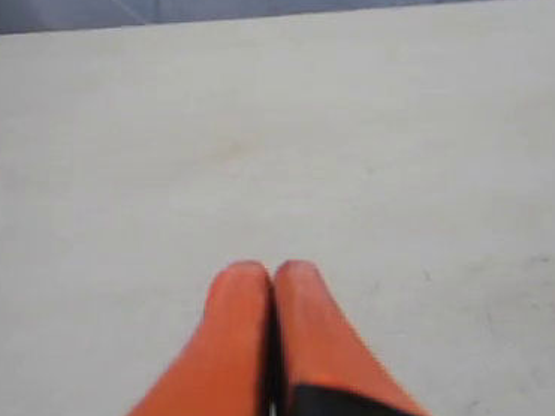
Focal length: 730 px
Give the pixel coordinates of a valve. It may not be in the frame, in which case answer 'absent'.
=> absent
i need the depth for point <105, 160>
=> 0.523 metres.
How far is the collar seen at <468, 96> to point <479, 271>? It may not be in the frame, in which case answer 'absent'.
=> absent
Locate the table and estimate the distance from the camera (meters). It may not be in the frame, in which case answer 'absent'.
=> <87, 174>, 0.514 metres
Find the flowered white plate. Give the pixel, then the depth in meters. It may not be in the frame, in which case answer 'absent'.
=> absent
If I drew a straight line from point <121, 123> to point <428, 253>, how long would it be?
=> 0.256 metres.
